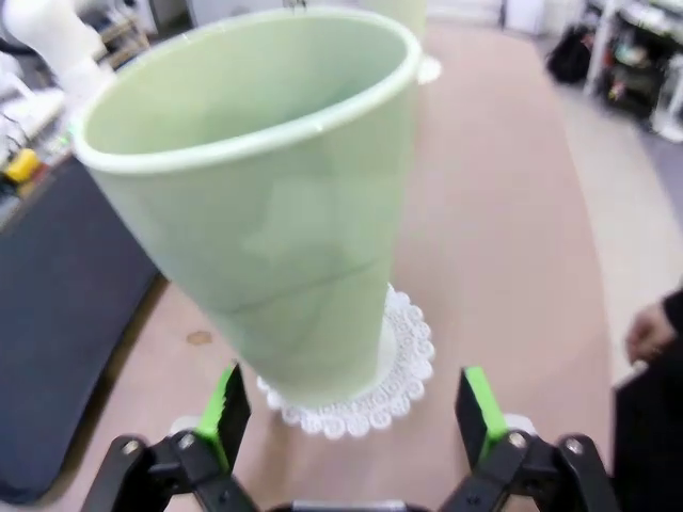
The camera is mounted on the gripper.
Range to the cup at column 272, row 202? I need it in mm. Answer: It's about 70 mm away.
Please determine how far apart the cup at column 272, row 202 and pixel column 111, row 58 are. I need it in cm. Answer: It's about 346.5 cm.
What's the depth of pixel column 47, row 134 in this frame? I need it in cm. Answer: About 77.3 cm from the camera.
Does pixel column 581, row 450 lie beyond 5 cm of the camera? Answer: yes
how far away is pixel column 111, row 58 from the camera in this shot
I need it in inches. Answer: About 95.4 in from the camera.
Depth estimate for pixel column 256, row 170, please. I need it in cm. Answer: Depth: 6.3 cm.
